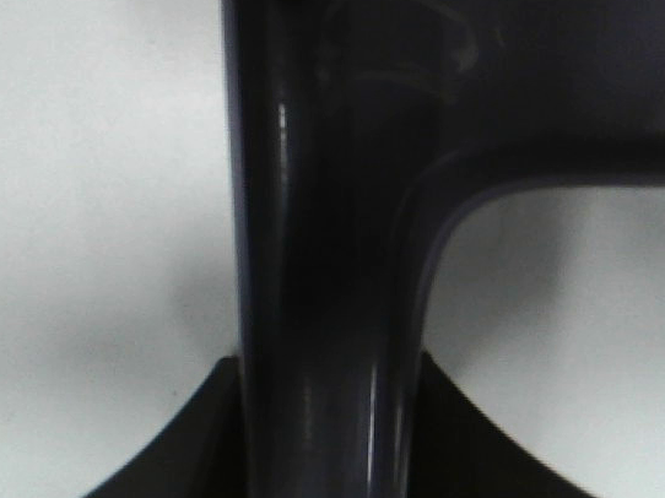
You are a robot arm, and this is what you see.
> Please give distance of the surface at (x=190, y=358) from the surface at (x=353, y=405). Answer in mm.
33
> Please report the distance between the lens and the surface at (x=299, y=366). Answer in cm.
11.0
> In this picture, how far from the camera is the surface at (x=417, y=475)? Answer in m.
0.105
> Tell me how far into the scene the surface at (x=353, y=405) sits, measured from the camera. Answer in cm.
11.2
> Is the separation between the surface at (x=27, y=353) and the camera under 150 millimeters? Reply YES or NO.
YES
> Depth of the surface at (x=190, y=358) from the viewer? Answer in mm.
119
